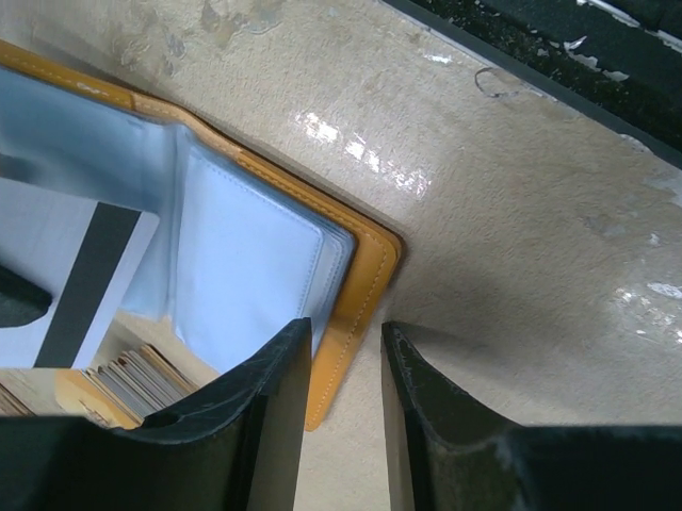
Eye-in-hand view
camera depth of point (240, 390):
9.0 centimetres
measured depth of point (503, 187):
11.0 centimetres
point (623, 215) camera range:
9.8 centimetres
point (149, 312) distance from lens:
19.5 centimetres
point (255, 310) → point (623, 215) length:
11.8 centimetres
point (255, 310) camera depth:
16.5 centimetres
spatial distance point (503, 187) to point (370, 87):
4.2 centimetres
